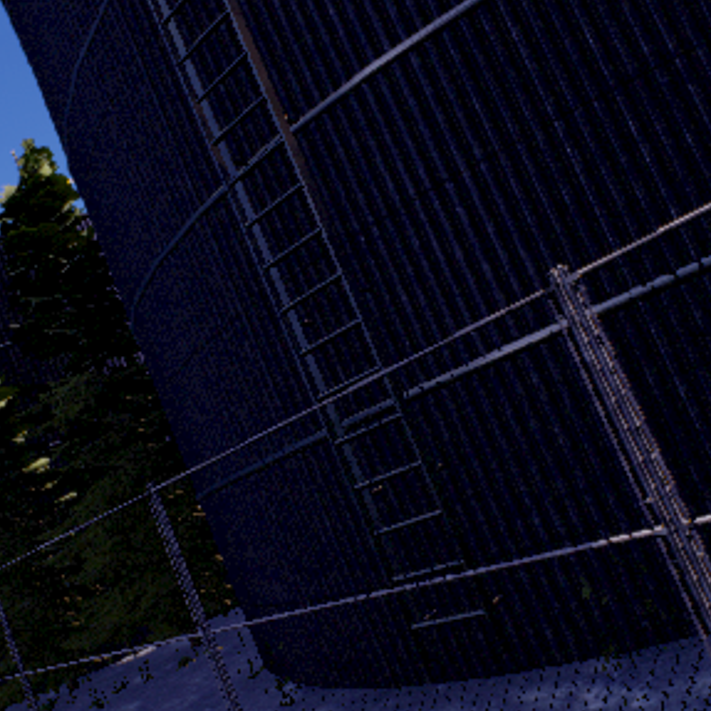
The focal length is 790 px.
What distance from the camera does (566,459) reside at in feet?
24.3

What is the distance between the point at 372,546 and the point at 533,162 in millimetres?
4388

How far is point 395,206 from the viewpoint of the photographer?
8003 millimetres

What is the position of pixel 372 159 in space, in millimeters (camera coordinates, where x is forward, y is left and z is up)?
(8071, -151, 1974)

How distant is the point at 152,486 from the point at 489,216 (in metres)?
4.42

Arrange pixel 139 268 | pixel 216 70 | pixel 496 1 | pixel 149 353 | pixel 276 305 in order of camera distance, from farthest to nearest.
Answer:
pixel 149 353
pixel 139 268
pixel 216 70
pixel 276 305
pixel 496 1

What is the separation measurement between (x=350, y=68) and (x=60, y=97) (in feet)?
20.6

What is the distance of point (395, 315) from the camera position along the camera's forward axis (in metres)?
8.14

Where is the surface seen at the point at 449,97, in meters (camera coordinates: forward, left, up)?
(7.66, -0.87, 2.45)

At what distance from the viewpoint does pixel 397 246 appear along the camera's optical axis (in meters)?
8.04

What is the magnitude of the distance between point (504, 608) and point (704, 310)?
3.40 meters

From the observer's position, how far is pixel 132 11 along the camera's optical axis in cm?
983

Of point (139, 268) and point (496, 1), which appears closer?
point (496, 1)

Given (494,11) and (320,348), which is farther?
(320,348)

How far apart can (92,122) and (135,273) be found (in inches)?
87.5

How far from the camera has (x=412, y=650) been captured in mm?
8675

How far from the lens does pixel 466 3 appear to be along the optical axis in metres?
7.50

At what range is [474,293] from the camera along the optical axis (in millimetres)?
7661

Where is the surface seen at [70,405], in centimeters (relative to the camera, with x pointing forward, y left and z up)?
(1759, 646, -112)

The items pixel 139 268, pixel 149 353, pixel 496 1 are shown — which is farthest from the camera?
pixel 149 353

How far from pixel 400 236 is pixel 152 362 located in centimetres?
610

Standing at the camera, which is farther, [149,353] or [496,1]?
[149,353]

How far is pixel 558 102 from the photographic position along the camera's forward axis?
7261 mm
